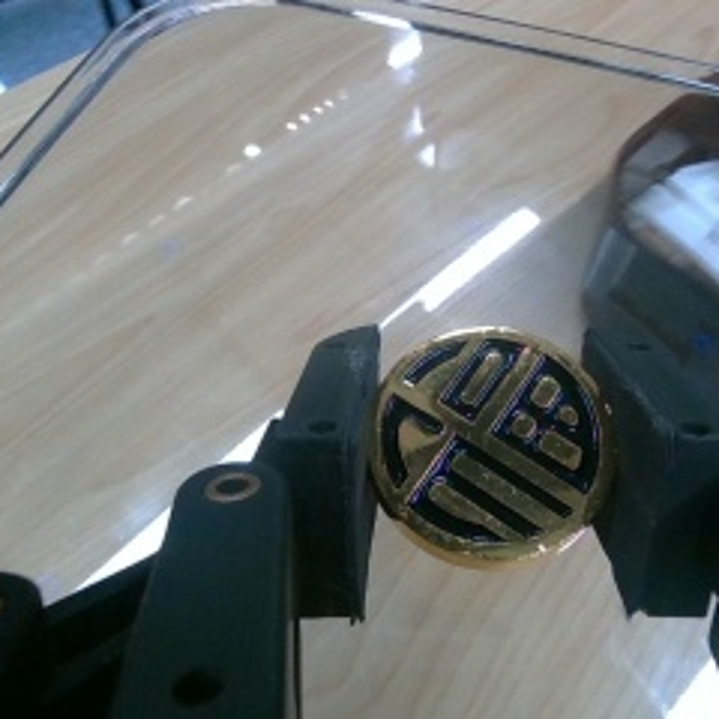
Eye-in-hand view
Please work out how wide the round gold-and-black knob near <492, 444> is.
Around 3.3cm across.
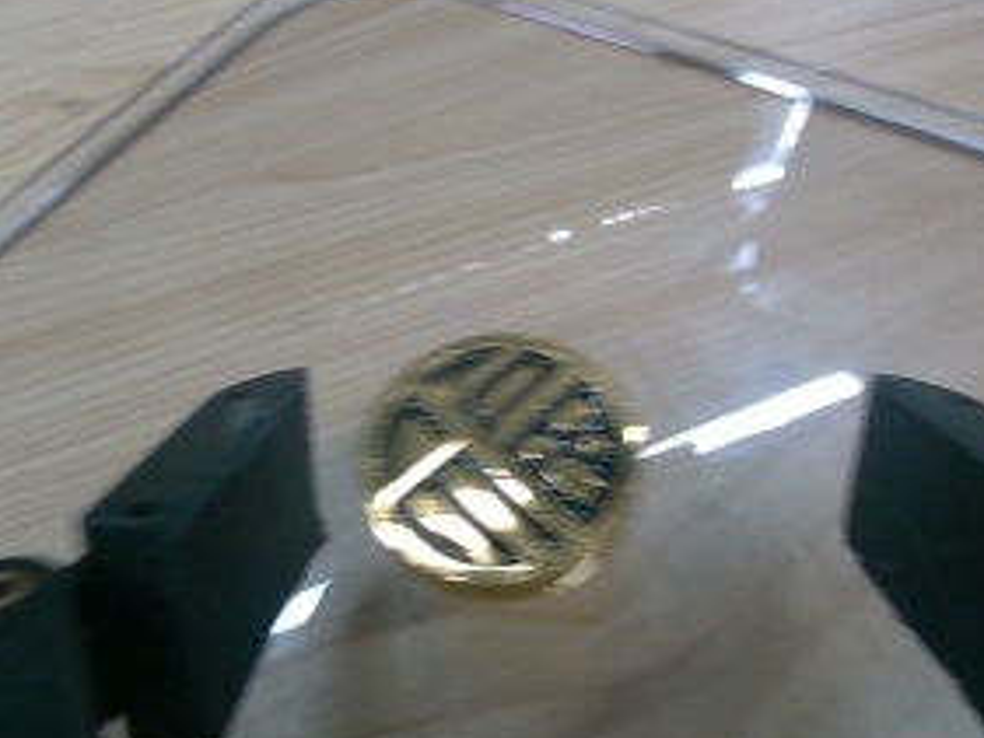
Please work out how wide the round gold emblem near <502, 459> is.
Around 3.1cm across.
